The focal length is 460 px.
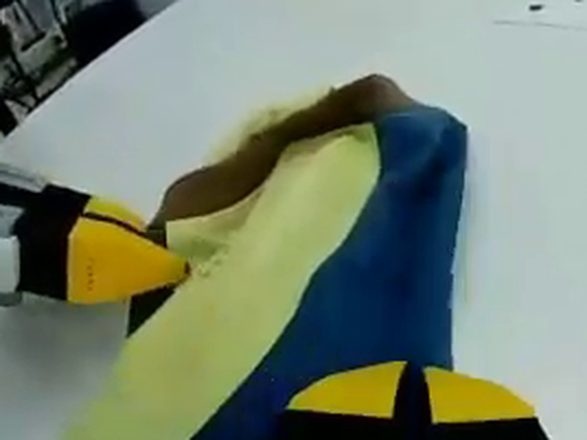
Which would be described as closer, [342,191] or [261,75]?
[342,191]

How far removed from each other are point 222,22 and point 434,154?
335mm

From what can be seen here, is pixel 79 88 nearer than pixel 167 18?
Yes

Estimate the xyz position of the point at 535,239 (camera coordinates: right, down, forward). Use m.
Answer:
(0.082, 0.009, 0.143)

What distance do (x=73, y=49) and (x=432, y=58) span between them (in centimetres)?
261.4

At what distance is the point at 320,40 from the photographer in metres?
0.317

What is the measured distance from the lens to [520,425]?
7.5 centimetres

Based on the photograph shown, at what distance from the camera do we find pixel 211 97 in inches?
12.20

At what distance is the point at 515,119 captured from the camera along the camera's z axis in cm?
18.7

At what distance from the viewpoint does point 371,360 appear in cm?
12.8

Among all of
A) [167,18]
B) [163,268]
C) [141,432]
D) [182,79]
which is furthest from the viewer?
[167,18]

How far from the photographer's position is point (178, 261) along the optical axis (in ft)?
0.573

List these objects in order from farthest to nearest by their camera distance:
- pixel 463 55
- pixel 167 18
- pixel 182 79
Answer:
pixel 167 18
pixel 182 79
pixel 463 55

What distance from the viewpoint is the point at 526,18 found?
248mm

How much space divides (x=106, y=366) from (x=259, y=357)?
0.077m

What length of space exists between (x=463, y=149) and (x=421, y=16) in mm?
166

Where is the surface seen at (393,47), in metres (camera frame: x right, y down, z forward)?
(0.061, -0.110, 0.275)

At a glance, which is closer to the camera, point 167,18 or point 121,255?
point 121,255

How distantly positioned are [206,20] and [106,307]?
35.6cm

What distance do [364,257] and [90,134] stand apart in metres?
0.283

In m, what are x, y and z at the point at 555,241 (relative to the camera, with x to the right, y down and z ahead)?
(0.088, 0.010, 0.139)

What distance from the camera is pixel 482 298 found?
0.450 feet

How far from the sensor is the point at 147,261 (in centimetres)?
16.6
